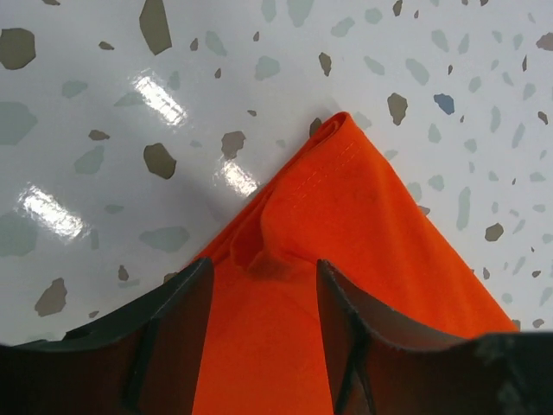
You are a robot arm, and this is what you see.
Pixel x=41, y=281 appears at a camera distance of 16.4 cm.
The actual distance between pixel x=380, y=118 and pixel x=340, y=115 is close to 3.6 cm.
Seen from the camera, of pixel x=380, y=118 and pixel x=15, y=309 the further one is pixel x=380, y=118.
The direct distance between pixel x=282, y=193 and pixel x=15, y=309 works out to 14.4 cm.
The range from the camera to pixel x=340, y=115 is 18.9 cm.
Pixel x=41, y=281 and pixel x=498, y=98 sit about 30.7 cm from each other.
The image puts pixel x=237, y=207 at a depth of 19.0 cm.
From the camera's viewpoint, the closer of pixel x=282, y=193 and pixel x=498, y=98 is pixel x=282, y=193.
